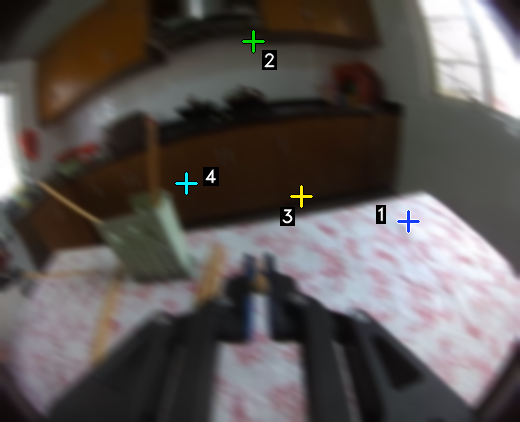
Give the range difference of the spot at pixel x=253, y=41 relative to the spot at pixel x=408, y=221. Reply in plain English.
By about 0.98 meters.

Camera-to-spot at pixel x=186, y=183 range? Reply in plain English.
About 1.38 meters from the camera.

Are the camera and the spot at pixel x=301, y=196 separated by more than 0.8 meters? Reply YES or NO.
YES

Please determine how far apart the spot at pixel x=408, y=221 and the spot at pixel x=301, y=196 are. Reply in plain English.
approx 1.21 meters

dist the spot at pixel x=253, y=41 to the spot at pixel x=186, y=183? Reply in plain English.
About 1.44 meters, straight-line.

